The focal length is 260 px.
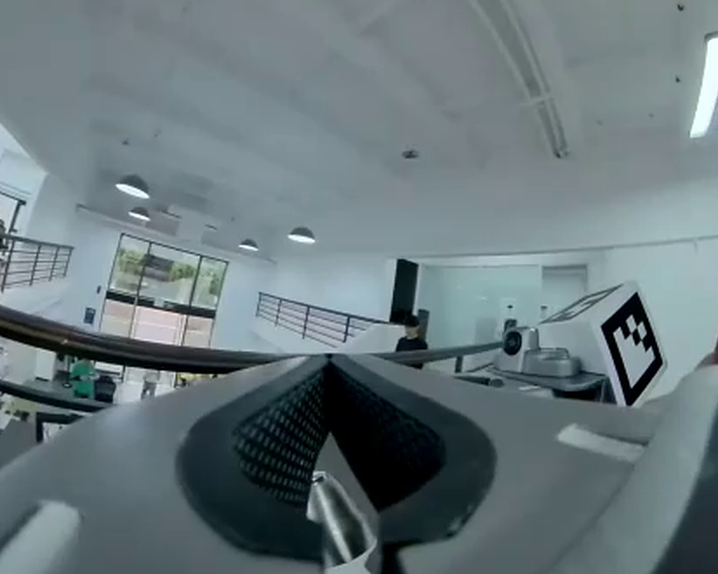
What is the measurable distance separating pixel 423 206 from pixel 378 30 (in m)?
2.93

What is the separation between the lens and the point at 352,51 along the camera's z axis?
1.94 meters

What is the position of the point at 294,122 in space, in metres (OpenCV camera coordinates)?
(-0.890, -2.313, 3.138)

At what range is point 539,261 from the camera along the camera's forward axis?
4.33 meters

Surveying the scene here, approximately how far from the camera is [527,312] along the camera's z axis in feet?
14.59

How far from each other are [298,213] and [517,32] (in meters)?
5.50

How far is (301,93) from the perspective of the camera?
257.8cm

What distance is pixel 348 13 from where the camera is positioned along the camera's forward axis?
1510 mm

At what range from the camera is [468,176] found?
3.79 metres

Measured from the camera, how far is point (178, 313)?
6035 mm

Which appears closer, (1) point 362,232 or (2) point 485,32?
(2) point 485,32

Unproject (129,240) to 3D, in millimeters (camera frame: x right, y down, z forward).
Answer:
(-5665, -888, 5007)

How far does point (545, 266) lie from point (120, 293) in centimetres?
925.2

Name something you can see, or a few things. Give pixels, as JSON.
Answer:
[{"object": "lamp", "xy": [343, 541]}]

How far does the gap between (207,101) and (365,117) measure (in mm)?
2233

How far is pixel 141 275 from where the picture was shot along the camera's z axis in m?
5.30

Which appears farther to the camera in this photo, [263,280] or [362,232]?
[263,280]

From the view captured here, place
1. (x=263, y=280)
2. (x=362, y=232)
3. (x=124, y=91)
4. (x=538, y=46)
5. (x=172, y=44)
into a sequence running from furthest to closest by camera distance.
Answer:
(x=263, y=280) → (x=362, y=232) → (x=124, y=91) → (x=172, y=44) → (x=538, y=46)
